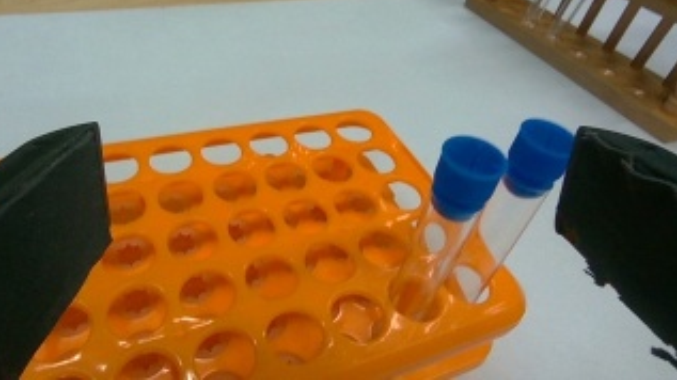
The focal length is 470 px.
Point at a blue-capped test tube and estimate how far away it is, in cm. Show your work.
Position in the image: (473, 161)
Endpoints: (420, 217), (466, 238)
Size in the image = √((466 − 420)² + (238 − 217)²) = 51 px
Physical size ≈ 1.4 cm
Depth = focal length × physical size ÷ size in the image = 470 × 1.4 ÷ 51 = 12.9 cm
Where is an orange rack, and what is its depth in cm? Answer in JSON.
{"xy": [263, 210], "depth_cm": 18.3}
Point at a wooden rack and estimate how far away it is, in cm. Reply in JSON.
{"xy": [654, 99], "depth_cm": 36.7}
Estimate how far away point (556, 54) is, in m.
0.416
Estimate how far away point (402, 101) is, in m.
0.347
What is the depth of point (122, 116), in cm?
29.6
